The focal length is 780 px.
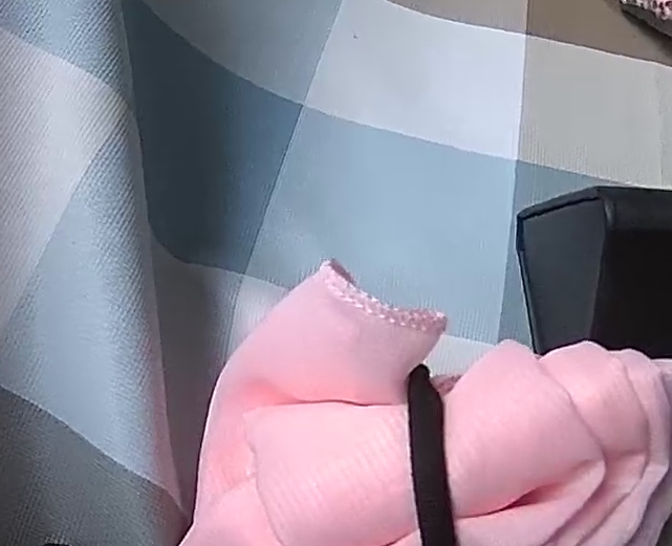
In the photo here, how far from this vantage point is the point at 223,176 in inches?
7.71

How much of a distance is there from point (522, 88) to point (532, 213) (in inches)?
2.67

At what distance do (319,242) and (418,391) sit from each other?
7.6cm

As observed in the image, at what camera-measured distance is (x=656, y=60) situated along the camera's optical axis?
0.812 feet

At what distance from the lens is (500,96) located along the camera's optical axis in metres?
0.232

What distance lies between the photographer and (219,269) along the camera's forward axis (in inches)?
7.22

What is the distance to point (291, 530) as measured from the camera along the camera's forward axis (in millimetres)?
120

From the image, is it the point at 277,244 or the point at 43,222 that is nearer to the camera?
the point at 43,222

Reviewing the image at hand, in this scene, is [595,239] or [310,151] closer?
[595,239]

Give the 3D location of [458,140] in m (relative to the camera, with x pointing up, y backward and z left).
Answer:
(0.038, -0.220, -0.035)

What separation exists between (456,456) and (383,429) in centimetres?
1.3

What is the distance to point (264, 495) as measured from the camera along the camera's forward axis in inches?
4.95

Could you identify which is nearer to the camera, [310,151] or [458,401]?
[458,401]

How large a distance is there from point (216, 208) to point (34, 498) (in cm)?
8.9

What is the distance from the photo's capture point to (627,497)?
116 millimetres

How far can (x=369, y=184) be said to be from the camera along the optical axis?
0.207 m

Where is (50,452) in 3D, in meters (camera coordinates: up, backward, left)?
(-0.030, -0.126, 0.049)

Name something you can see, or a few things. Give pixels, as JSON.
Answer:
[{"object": "black band", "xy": [426, 483]}]
